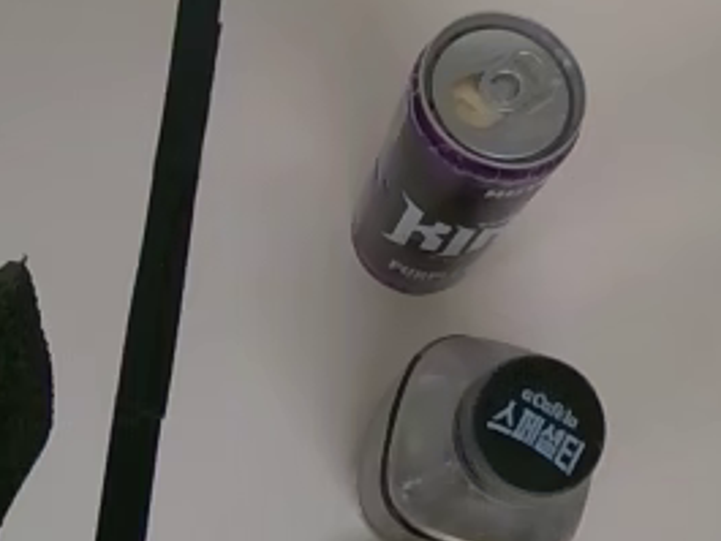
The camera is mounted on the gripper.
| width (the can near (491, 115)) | 0.05m |
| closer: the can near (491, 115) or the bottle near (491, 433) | The bottle |
